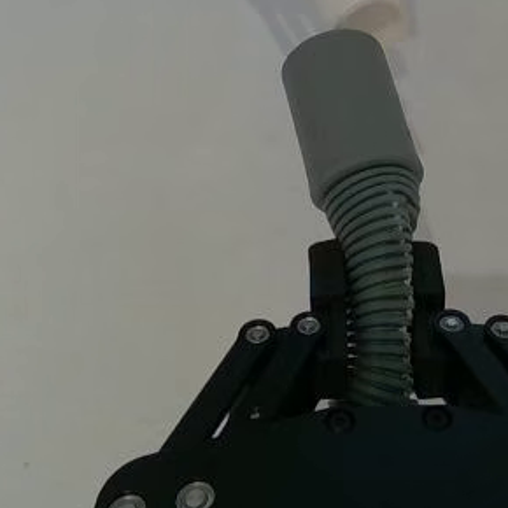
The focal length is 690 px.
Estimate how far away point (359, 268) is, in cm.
16.3
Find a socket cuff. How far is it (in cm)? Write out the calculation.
Position in the image: (347, 121)
Endpoints: (296, 130), (399, 99)
Apparent size = sqrt((399 - 296)^2 + (130 - 99)^2) = 108 px
True size: about 2.7 cm
Depth = focal length * true size / apparent size = 690 * 2.7 / 108 = 17.3 cm
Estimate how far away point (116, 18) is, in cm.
37.6
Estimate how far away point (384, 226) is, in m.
0.163
